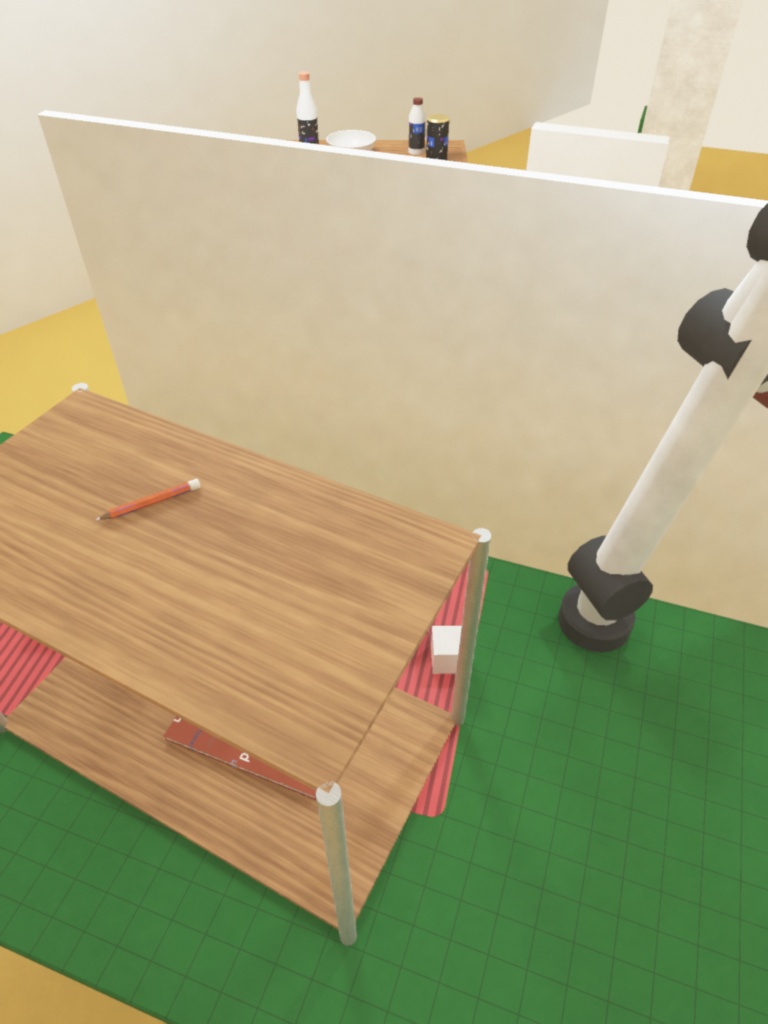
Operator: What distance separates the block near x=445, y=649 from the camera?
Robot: 880 millimetres
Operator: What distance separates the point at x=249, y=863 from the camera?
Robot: 741 millimetres
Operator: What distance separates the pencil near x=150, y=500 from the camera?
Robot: 656 millimetres
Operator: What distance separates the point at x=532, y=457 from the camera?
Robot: 1302 millimetres
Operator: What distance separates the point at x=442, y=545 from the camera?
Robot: 625 millimetres
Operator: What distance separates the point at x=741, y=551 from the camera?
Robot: 1286 millimetres
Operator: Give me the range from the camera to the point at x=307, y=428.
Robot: 1445 millimetres
